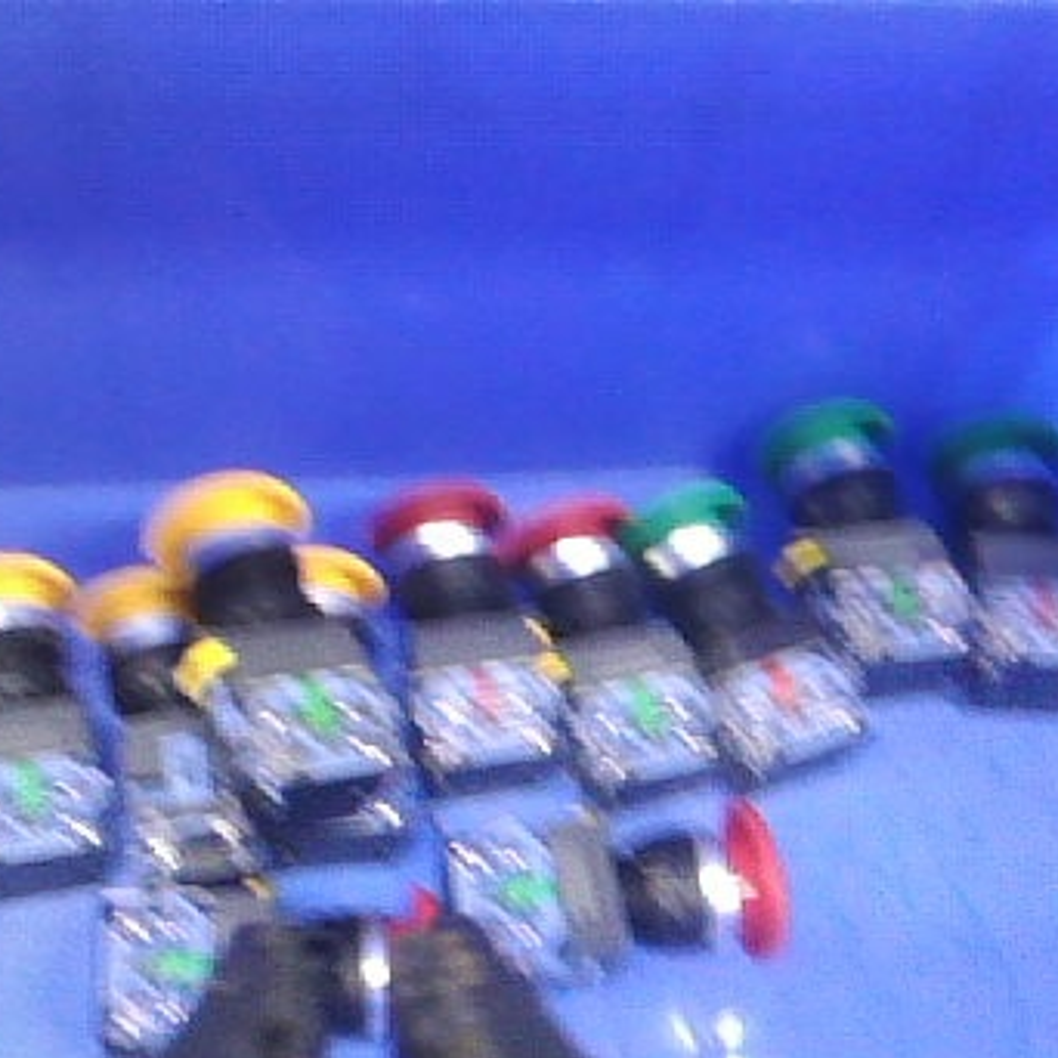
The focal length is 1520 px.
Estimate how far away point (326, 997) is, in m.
0.336
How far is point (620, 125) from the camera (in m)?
0.331
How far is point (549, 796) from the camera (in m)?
0.381
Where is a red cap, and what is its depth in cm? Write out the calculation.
Location: (753, 842)
Edge pixels: (744, 798), (772, 953)
Apparent span = √((772 − 744)² + (953 − 798)²) = 158 px
Actual span ≈ 3.6 cm
Distance from the camera = focal length × actual span ÷ apparent span = 1520 × 3.6 ÷ 158 = 34.6 cm
